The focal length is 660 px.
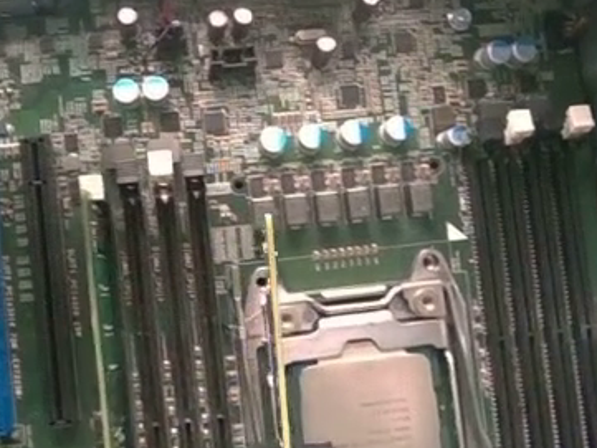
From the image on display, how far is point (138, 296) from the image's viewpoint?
20.6 centimetres

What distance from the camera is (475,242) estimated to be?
0.227 m

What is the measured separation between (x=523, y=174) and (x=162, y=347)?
13.4 centimetres

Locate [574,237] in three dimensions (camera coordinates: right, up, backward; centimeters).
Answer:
(9.4, -0.5, -23.1)

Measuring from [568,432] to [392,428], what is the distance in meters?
0.062

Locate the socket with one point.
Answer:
[167, 309]

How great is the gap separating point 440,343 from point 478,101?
0.083 m

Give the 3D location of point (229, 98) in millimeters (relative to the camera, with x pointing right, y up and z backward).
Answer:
(-23, 42, -217)

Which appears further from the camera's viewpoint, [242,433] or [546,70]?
[546,70]

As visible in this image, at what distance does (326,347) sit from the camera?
211 millimetres

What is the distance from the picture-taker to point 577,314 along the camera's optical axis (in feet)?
0.746

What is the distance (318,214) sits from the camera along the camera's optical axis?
0.703ft

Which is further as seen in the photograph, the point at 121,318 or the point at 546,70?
the point at 546,70

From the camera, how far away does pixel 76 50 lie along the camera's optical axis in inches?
8.28

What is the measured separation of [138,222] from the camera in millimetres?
206

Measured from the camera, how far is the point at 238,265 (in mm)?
214

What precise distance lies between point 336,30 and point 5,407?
0.162 meters

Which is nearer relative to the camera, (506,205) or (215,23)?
(215,23)
